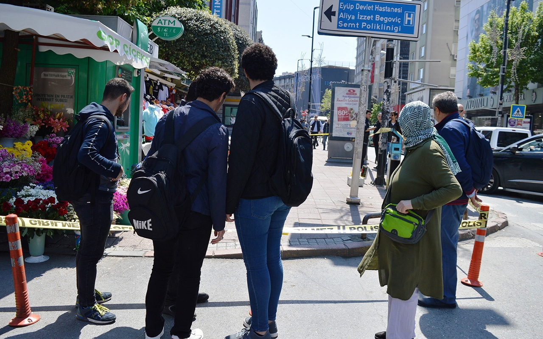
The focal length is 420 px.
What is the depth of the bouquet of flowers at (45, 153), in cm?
543.4
